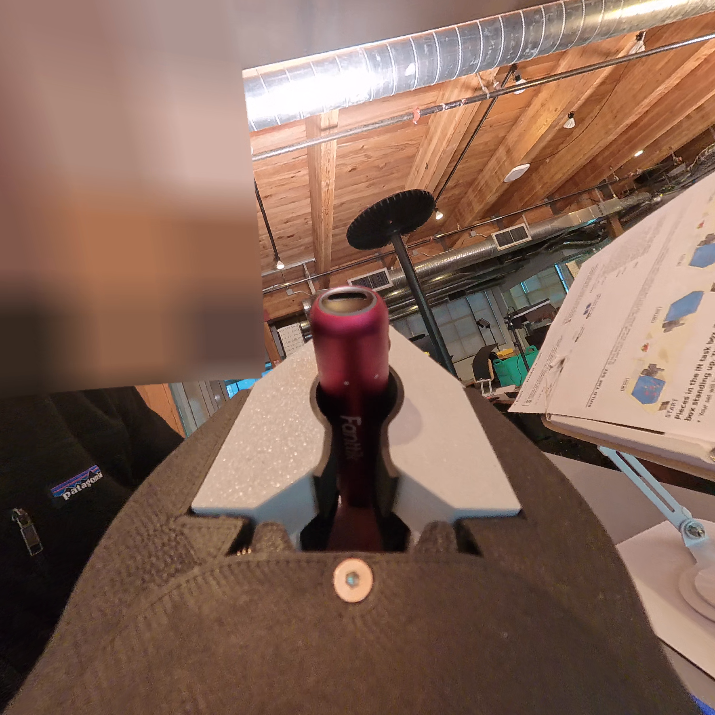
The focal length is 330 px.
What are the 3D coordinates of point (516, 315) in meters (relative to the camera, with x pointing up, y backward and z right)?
(0.315, -2.397, 1.178)

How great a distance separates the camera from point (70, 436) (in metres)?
0.295

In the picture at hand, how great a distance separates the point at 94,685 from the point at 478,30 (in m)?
2.340

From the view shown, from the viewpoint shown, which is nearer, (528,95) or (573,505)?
(573,505)

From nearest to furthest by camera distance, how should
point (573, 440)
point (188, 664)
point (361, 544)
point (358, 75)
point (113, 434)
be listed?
point (188, 664), point (361, 544), point (113, 434), point (358, 75), point (573, 440)

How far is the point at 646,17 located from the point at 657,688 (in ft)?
10.073

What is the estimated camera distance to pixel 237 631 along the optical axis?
0.044 metres

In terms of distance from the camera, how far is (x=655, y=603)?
12.09 inches

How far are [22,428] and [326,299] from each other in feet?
1.062

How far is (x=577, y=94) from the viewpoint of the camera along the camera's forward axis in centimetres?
299.6

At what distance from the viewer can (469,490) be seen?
0.067 meters

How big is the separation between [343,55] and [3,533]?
1.979m

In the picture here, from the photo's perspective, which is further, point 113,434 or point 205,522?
point 113,434

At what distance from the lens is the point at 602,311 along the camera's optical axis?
397mm

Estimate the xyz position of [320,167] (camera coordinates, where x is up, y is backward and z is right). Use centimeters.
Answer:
(159.1, -271.2, -30.9)

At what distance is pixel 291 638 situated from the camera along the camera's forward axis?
44mm

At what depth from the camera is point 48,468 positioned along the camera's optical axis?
26.3 cm

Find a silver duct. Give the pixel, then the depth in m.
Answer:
(453, 57), 1.605 m
